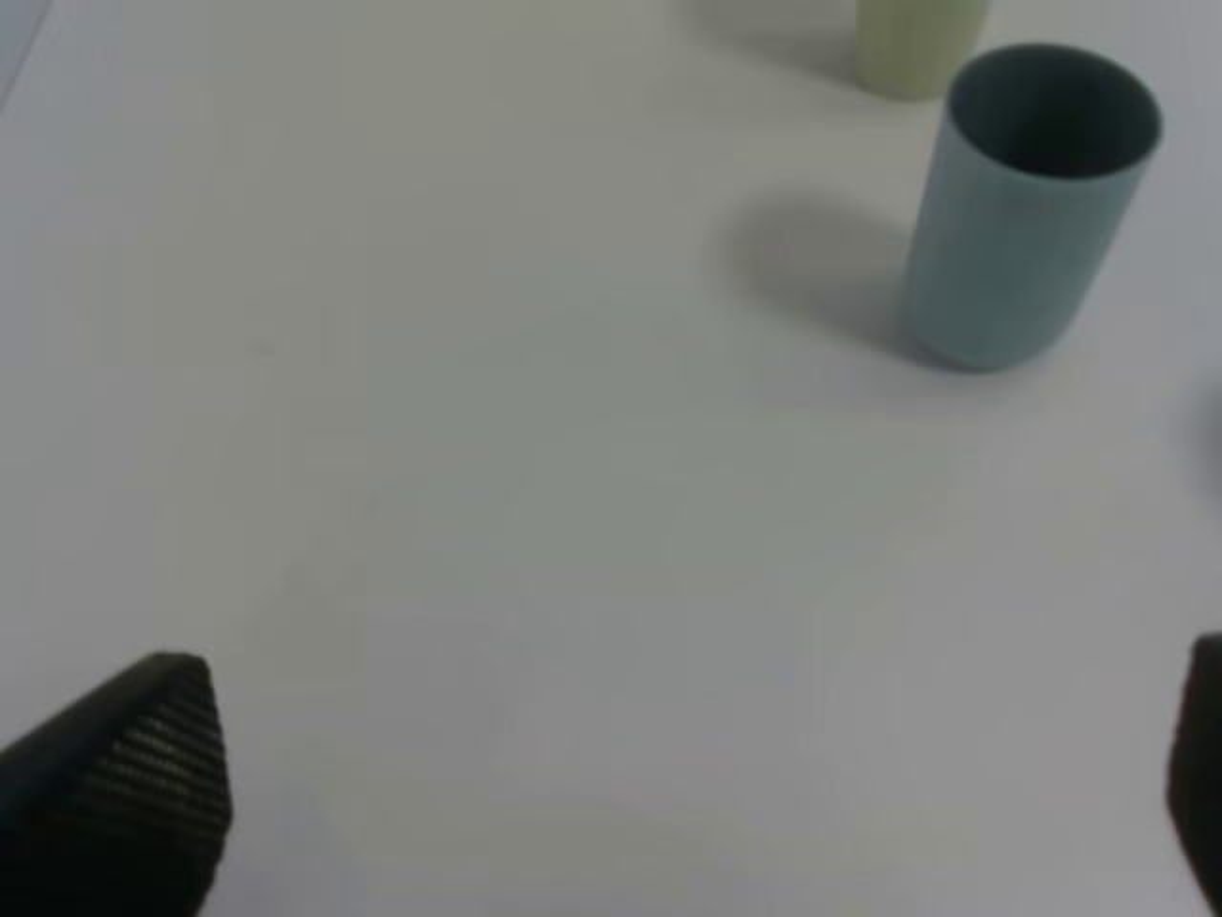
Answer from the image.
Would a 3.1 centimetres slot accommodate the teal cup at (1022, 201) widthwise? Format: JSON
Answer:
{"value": false}
